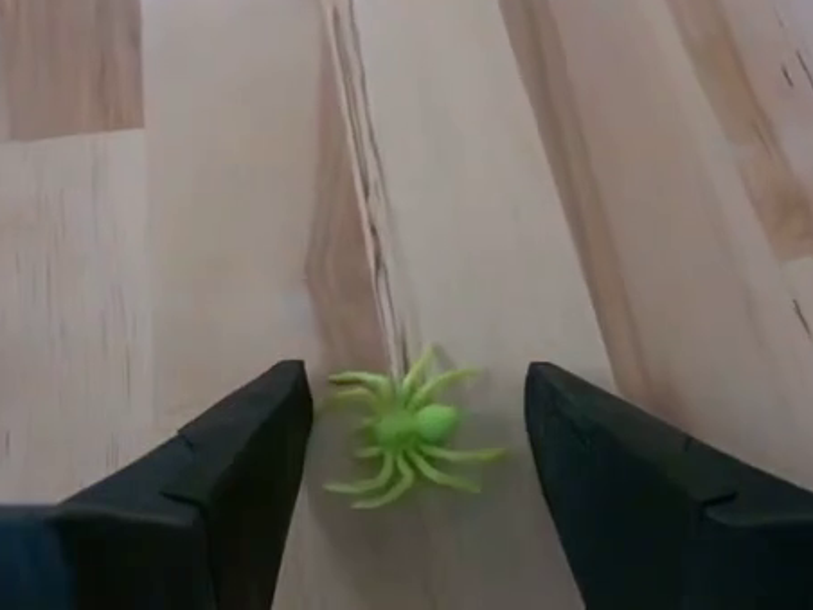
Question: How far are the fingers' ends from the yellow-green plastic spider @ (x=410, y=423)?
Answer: ~0.6cm.

